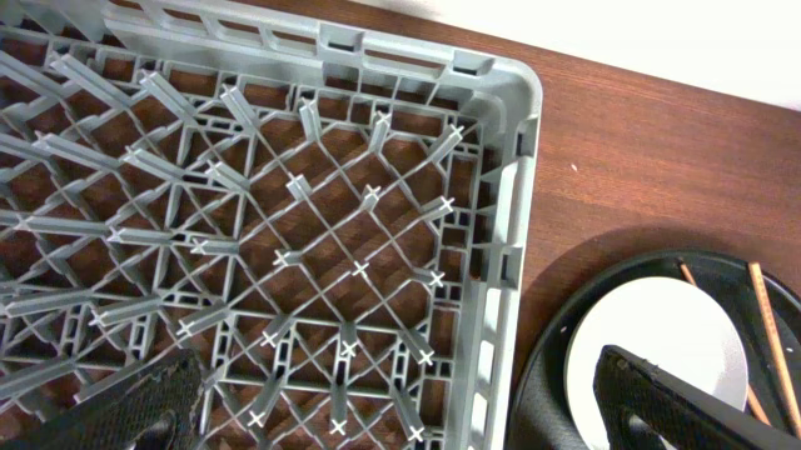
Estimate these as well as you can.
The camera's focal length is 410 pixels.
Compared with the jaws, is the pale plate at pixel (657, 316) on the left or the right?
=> right
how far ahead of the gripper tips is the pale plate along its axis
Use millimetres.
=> 244
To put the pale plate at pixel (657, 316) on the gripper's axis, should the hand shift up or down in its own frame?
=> down
